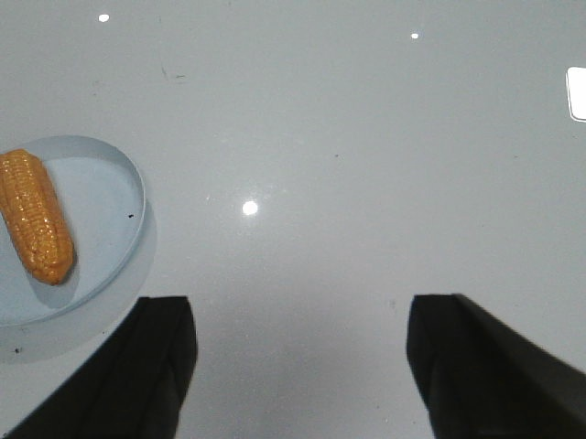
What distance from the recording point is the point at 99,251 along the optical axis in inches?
15.13

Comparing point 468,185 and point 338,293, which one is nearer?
point 338,293

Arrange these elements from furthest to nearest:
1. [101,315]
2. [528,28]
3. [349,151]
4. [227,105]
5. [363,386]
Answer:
[528,28] > [227,105] > [349,151] > [101,315] > [363,386]

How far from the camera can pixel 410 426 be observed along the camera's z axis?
306mm

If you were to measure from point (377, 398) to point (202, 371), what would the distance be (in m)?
0.126

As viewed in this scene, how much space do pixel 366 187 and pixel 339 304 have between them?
0.114 metres

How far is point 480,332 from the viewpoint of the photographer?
9.1 cm

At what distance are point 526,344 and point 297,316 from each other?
273mm

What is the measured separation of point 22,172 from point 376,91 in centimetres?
33.9

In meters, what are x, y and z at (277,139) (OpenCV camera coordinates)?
(-0.012, -0.068, 0.443)

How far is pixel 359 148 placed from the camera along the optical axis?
43.2 centimetres

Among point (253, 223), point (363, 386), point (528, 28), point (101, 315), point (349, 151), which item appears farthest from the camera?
point (528, 28)

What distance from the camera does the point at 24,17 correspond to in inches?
22.22

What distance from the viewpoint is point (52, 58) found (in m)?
0.521

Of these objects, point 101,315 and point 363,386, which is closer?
point 363,386

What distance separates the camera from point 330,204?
0.401 meters

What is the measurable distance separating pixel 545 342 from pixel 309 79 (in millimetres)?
327

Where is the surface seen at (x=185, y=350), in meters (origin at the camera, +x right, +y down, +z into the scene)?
(-0.024, 0.032, 0.102)

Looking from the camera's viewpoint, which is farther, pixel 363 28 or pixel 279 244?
pixel 363 28

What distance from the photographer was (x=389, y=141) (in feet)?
1.429

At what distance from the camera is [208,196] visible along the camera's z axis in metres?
0.411

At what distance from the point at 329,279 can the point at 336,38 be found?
0.296 m

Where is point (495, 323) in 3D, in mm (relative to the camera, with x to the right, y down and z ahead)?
(42, 23, 92)
